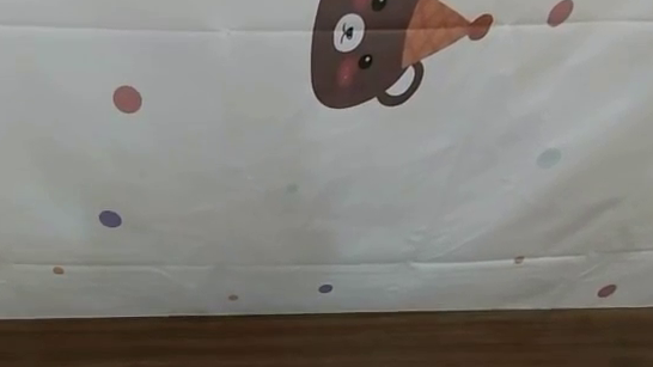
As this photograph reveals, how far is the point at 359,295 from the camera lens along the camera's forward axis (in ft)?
1.986

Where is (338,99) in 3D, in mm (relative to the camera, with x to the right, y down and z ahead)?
(7, -67, 422)

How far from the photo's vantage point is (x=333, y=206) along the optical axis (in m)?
0.497

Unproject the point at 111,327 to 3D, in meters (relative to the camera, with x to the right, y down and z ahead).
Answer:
(-0.241, 0.179, 0.580)

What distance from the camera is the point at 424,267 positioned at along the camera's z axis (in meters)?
0.583

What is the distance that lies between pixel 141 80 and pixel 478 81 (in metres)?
0.248

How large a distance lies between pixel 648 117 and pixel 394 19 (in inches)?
10.18

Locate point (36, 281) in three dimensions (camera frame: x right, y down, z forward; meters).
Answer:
(-0.290, 0.108, 0.512)

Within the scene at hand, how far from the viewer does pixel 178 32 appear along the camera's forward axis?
36.3 centimetres

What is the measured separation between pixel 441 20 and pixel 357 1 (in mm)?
63

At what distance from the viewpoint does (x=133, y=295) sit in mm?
553

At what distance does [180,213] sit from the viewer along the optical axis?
47.5cm

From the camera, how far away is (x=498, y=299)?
2.147 ft

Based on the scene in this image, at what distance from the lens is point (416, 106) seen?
44.7 centimetres

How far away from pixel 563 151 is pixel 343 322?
29.6 centimetres

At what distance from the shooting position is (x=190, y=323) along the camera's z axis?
0.607m

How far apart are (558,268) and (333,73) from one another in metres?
0.381
